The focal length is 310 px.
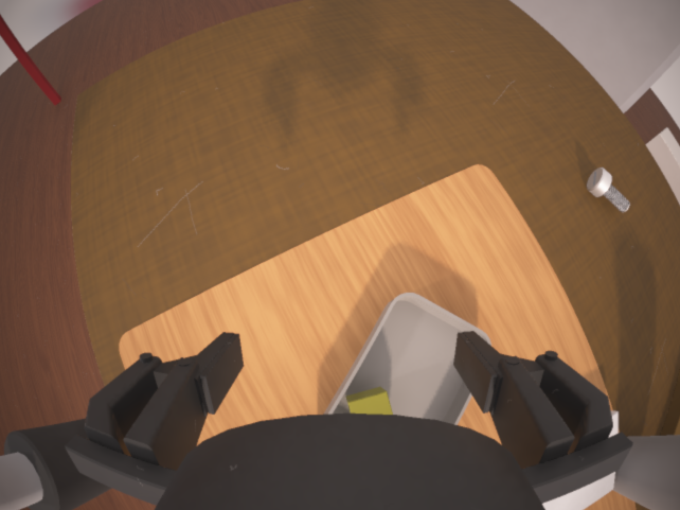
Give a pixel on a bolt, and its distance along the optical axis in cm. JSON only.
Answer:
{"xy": [605, 188], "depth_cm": 22.3}

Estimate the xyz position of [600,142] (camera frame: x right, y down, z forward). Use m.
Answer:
(0.329, -0.142, 0.274)

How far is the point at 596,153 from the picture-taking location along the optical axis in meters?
0.267

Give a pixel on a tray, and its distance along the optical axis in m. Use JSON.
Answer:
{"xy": [411, 362], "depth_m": 0.192}

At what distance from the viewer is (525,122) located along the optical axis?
0.878ft

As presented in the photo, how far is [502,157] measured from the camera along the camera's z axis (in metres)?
0.250

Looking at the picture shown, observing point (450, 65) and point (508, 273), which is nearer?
point (508, 273)

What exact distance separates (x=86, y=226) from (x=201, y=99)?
0.535 feet

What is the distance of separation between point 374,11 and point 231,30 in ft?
0.608

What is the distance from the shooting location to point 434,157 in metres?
0.244

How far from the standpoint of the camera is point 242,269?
209 mm

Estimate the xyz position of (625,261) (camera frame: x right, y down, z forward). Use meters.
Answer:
(0.302, 0.008, 0.227)

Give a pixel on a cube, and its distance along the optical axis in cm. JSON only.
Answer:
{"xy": [370, 402], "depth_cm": 16.2}

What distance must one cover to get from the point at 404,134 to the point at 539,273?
0.166m

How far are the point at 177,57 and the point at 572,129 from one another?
478mm

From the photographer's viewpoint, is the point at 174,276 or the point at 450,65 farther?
the point at 450,65

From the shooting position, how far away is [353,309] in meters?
0.204

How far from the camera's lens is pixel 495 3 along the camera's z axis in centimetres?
36.0

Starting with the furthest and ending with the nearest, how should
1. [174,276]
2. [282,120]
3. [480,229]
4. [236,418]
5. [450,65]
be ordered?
[450,65] > [282,120] > [480,229] > [174,276] > [236,418]

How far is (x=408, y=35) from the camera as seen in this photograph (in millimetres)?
299
